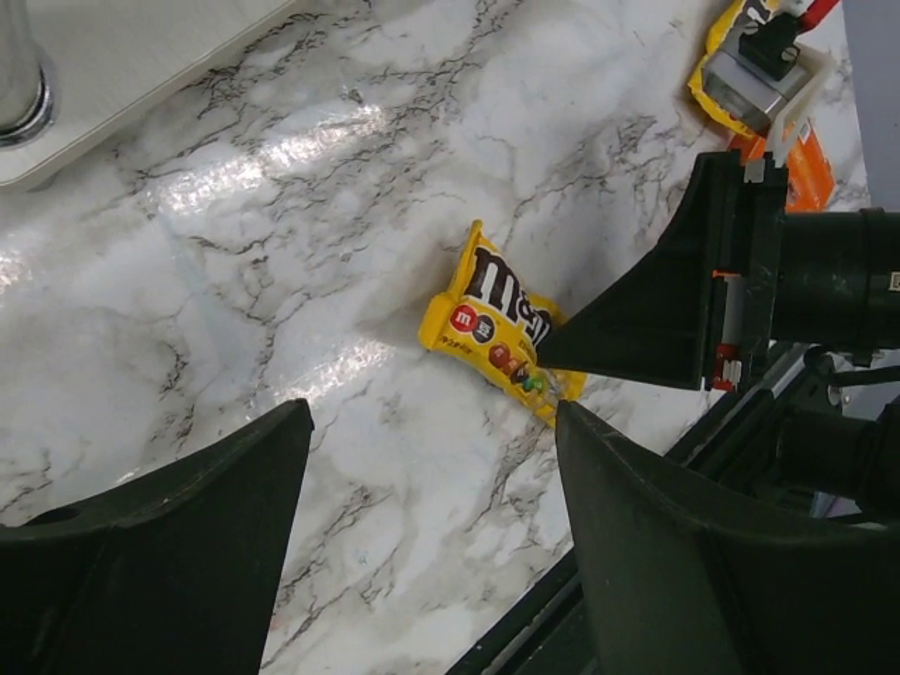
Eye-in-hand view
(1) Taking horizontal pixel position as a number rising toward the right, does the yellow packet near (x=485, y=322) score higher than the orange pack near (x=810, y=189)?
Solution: No.
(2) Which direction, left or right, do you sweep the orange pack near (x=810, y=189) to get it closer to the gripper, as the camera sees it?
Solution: Left.
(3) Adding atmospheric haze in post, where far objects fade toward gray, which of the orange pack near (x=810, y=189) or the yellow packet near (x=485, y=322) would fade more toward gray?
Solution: The orange pack.
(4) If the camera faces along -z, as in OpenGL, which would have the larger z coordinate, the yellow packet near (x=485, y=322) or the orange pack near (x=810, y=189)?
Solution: The yellow packet.
